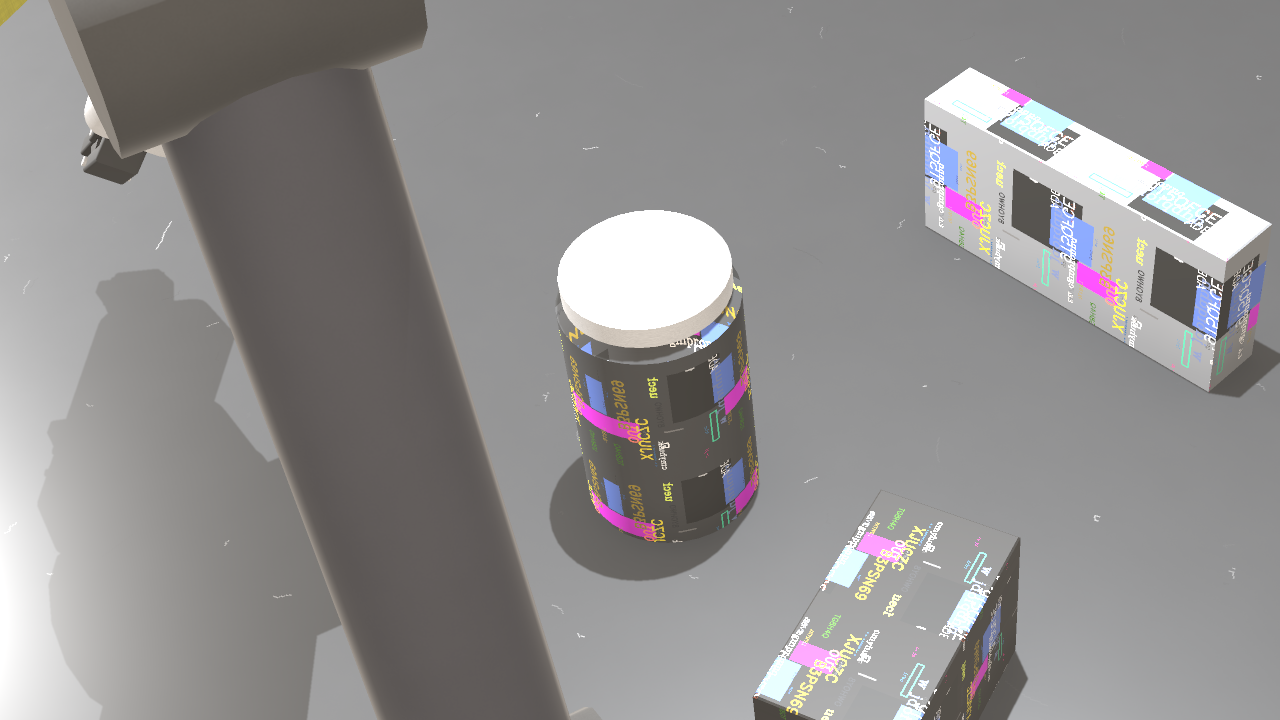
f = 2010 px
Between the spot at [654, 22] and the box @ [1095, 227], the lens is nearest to the box @ [1095, 227].
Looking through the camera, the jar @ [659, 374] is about 888 mm away.
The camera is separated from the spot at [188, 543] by 1010 mm.
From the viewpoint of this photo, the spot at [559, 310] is 910 mm away.
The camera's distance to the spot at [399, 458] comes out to 593 mm.
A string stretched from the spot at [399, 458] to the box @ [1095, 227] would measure 518 mm.
